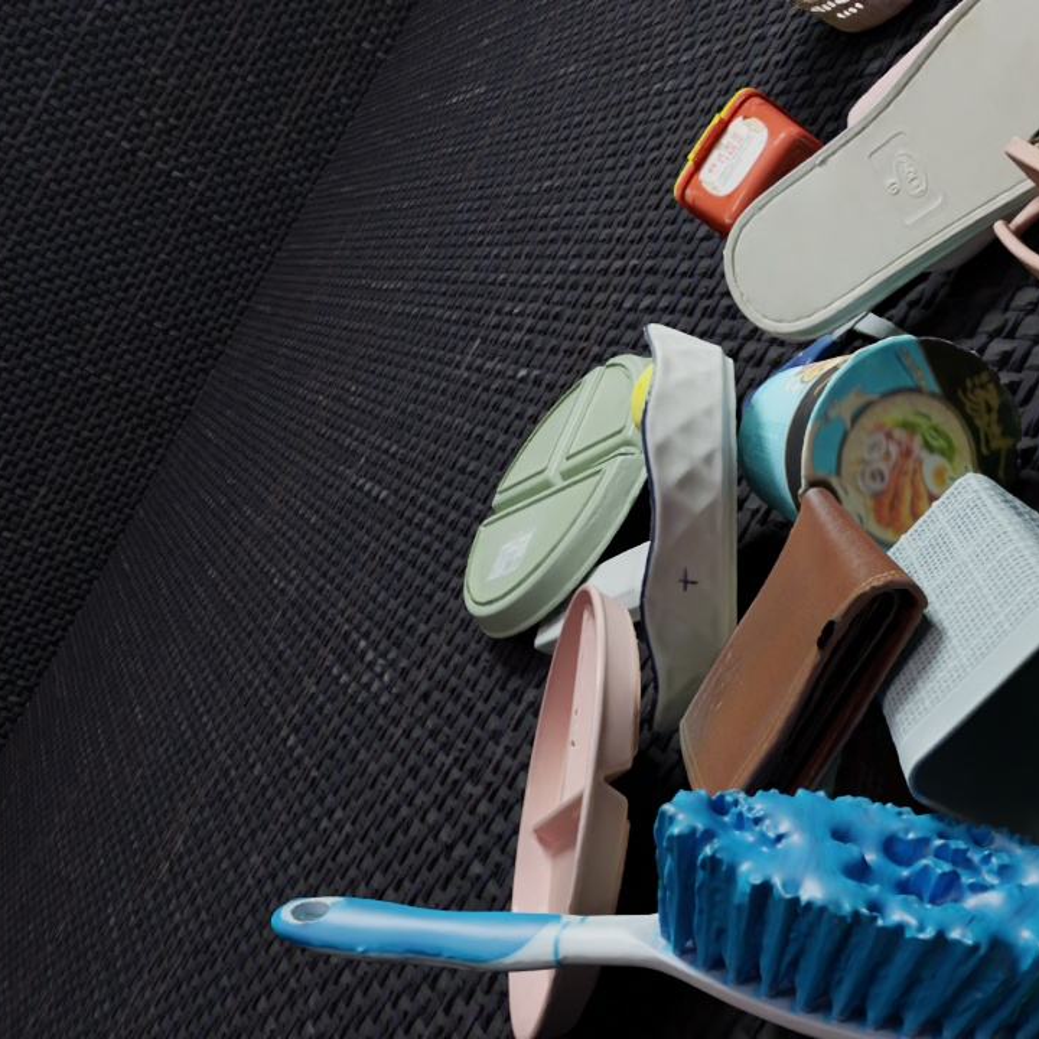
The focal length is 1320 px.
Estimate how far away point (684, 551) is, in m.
0.647
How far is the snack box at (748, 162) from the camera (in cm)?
86.9
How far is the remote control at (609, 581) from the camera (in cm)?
84.0
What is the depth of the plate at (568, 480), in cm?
93.4
